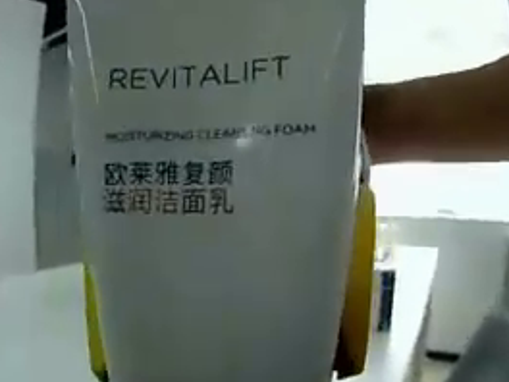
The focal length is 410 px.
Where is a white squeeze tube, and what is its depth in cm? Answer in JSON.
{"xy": [214, 53], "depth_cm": 5.8}
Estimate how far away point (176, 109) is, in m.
0.06
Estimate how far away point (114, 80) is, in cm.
6.1
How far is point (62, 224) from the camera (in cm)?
360.7
